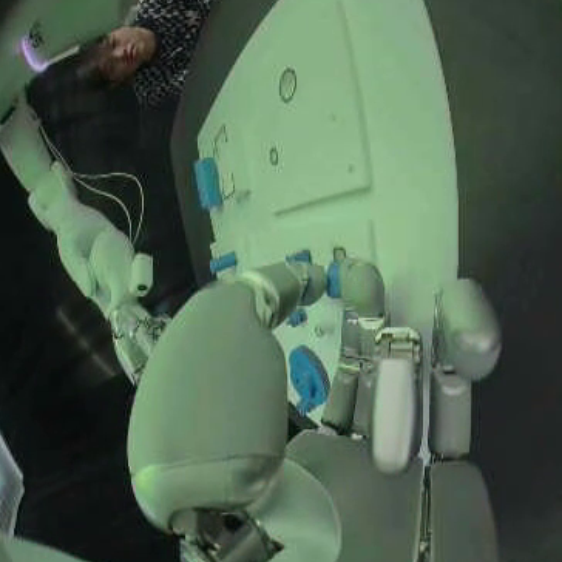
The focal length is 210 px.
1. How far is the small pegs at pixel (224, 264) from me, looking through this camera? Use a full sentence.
The distance between the camera and the small pegs at pixel (224, 264) comes out to 28.3 centimeters.
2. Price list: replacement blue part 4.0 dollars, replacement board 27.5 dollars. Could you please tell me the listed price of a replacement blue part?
The replacement blue part is listed at 4.0 dollars.
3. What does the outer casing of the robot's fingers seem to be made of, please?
Smooth plastic
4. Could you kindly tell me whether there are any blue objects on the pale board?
Yes, there are several blue objects on the board.
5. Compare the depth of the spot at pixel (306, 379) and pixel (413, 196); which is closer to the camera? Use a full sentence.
Looking at the spot at pixel (306, 379) and pixel (413, 196), the camera sits closer to pixel (413, 196).
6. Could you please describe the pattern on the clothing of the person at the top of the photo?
Black and white, speckled
